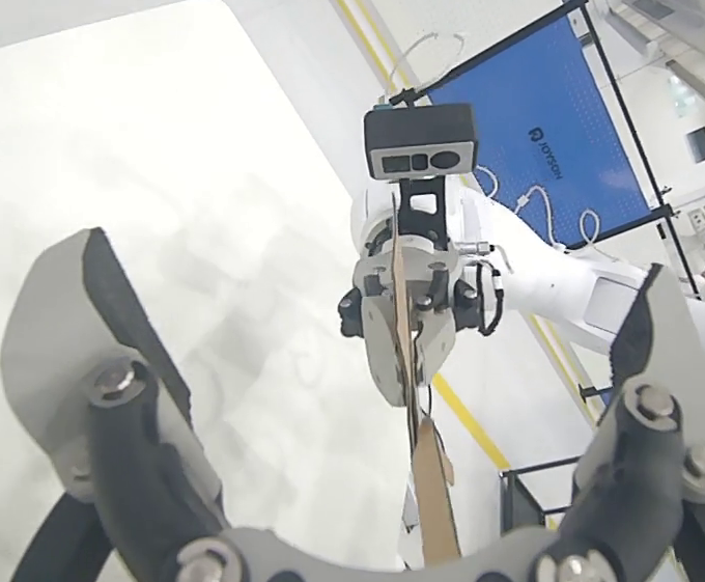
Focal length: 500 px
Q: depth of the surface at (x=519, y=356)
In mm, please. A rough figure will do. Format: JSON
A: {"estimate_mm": 3039}
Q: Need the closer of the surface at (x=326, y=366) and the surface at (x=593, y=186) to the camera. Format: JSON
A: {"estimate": "surface at (x=326, y=366)"}
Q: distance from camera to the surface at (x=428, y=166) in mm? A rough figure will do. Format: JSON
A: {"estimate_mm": 291}
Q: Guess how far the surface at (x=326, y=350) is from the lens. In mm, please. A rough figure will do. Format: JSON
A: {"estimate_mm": 577}
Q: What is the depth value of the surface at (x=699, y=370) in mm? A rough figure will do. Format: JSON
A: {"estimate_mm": 90}
